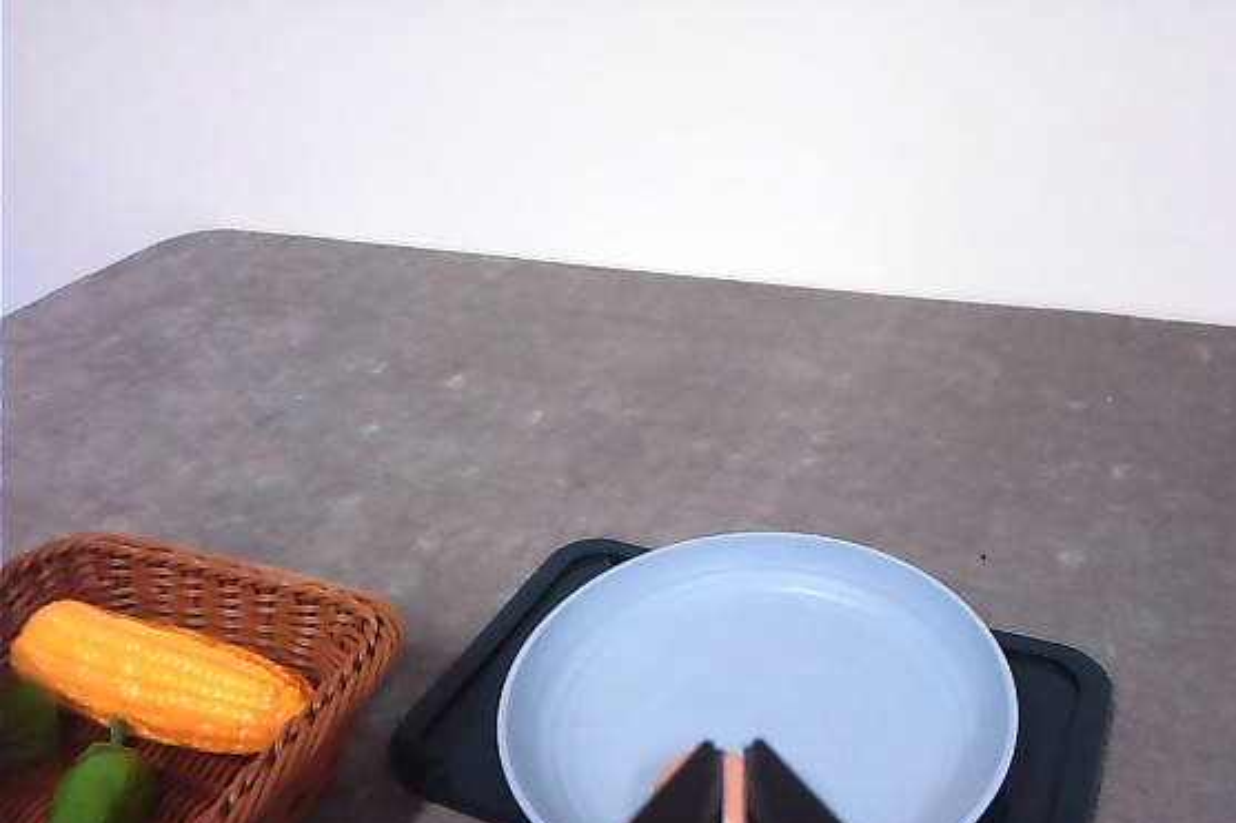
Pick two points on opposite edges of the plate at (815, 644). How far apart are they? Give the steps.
Physical size ≈ 19.9 cm
Edge pixels: (503, 690), (1018, 712)
Size in pixels = √((1018 − 503)² + (712 − 690)²) = 515 px
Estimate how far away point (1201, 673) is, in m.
0.427
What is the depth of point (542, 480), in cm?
57.8
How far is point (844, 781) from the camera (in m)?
0.383
